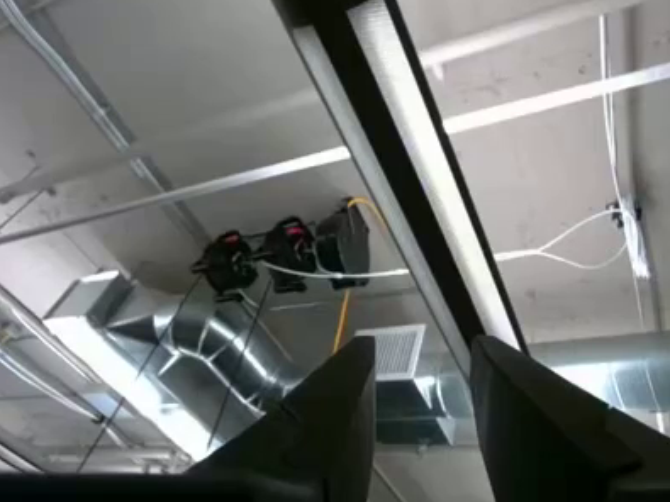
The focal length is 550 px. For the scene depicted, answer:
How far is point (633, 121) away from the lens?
3.368 ft

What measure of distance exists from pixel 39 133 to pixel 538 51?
1221mm

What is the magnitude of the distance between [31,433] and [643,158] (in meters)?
2.801

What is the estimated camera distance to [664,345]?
4.199ft

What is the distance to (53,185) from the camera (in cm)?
158.5

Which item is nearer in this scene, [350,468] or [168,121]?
[350,468]

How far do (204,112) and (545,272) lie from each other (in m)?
0.887

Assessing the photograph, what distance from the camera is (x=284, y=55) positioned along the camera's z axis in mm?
1170

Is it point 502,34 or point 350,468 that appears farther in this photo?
point 502,34

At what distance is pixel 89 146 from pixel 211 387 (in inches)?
32.59

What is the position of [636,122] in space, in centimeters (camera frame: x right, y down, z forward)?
(58.6, -24.9, 102.7)

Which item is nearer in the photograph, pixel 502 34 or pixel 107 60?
pixel 502 34

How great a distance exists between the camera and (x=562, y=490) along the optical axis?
0.065 meters

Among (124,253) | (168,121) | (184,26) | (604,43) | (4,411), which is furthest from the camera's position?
(4,411)

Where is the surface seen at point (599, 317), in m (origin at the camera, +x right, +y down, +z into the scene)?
(0.671, 0.169, 1.333)

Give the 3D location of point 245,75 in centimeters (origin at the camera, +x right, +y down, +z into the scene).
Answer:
(-19.1, -37.9, 122.5)

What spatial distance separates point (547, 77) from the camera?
1.007 metres

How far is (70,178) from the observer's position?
5.120ft

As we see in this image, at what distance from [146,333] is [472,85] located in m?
1.229

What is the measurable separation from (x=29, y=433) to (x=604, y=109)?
9.167 feet

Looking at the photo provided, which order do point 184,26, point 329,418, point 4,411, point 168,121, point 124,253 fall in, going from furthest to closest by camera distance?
point 4,411 > point 124,253 > point 168,121 > point 184,26 > point 329,418

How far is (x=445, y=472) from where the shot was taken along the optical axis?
7.342 feet

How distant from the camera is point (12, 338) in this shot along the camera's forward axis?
2.198 metres
